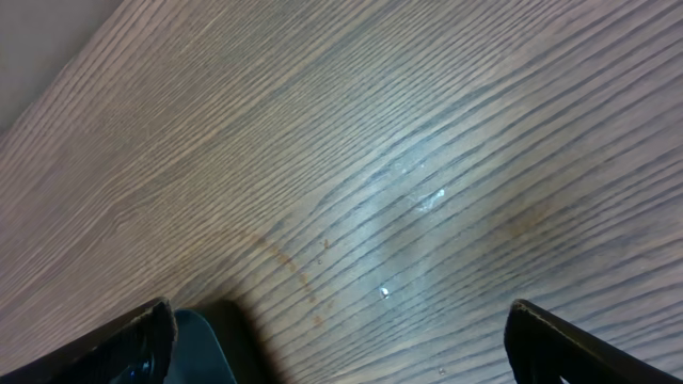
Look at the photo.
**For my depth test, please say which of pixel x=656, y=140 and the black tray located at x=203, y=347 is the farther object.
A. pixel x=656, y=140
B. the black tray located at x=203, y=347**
B. the black tray located at x=203, y=347

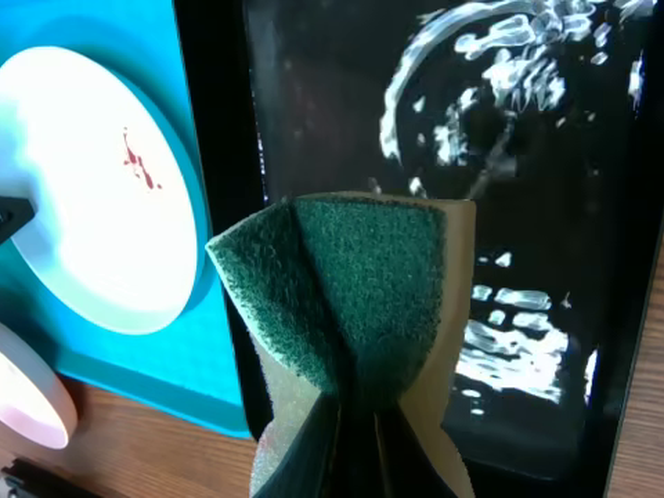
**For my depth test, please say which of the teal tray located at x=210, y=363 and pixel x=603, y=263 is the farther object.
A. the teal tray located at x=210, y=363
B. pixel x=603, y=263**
A. the teal tray located at x=210, y=363

